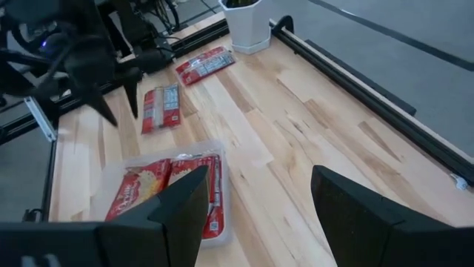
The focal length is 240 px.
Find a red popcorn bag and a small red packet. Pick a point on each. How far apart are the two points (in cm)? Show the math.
Red popcorn bag: at (161, 114), depth ≈ 63.9 cm
Small red packet: at (212, 60), depth ≈ 74.0 cm
Offset in the image plane ≈ 21.5 cm
Depth offset = 74.0 - 63.9 = 10.1 cm
Total distance = √(offset in the image plane² + depth offset²) = √(21.5² + 10.1²) = 23.8 cm
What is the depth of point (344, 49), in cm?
214.1
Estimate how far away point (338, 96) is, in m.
0.544
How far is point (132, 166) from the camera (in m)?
0.509
